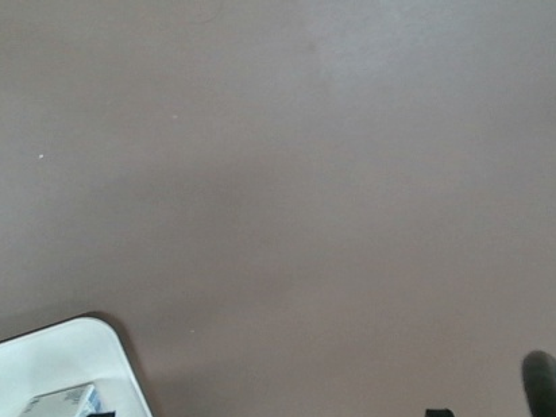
**Where along the depth axis is the surface at 547,251, counting from the camera?**
about 0.552m

**Find out if the surface at 398,29 is farther than 0.68m from the camera**
nope

**Distance of the surface at 209,114 from the lens?**
about 0.521m

**I want to know how far the surface at 347,82 is from the camera.**
about 0.517m

**Is distance camera to the surface at 244,159 smaller than 0.4m?**
nope

**Compute the depth of the surface at 221,374 in camera coordinates.**
about 0.573m

**I'm wondering how far the surface at 347,82 is from the surface at 398,29.**
about 0.071m

